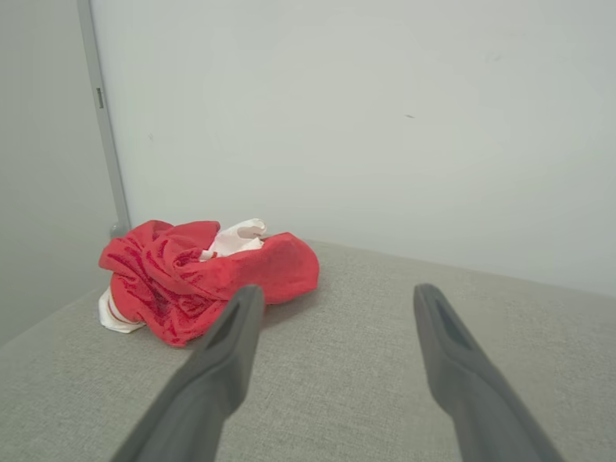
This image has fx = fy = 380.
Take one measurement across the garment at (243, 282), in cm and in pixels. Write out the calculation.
Physical size ≈ 18.1 cm
Edges: (110, 284), (316, 281)
Size in pixels = √((316 − 110)² + (284 − 281)²) = 206 px
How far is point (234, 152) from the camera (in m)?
0.730
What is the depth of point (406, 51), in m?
0.577
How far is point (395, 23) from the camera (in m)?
0.566
